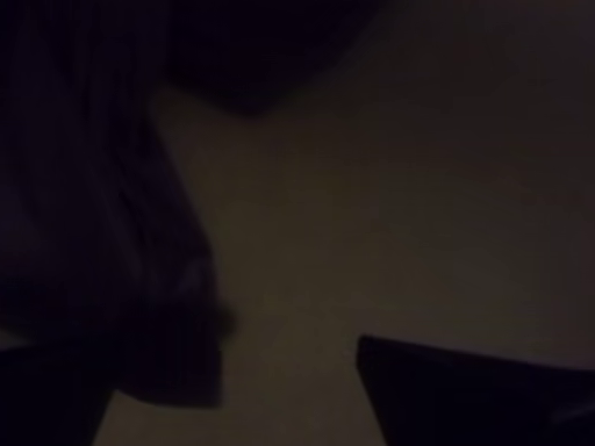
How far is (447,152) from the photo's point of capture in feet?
0.525

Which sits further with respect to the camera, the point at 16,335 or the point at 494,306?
the point at 494,306

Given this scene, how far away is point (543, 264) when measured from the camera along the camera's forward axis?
16.7 centimetres

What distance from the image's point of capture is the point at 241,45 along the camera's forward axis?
0.479 ft

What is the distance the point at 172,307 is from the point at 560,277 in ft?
0.594

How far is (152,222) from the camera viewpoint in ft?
0.440

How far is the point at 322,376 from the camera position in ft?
0.483

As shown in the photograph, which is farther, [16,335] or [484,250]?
[484,250]

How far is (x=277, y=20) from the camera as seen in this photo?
0.493ft

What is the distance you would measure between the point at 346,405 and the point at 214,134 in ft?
0.387

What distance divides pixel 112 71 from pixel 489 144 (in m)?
0.159

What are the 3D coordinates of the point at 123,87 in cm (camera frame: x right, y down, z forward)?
(-6.2, -5.1, 13.1)

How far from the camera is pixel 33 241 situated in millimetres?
120

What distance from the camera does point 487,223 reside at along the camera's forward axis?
0.532 feet

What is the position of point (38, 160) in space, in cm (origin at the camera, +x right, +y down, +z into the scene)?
(-9.2, -2.4, 12.2)

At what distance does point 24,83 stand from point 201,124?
73mm

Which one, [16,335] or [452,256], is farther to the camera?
[452,256]

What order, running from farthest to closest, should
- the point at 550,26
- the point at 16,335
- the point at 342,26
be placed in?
the point at 550,26 → the point at 342,26 → the point at 16,335

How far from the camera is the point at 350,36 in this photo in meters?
0.155

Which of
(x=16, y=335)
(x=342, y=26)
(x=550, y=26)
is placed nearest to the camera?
(x=16, y=335)

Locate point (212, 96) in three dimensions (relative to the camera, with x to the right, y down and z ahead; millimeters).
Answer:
(-31, -48, 145)

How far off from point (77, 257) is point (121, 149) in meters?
0.042
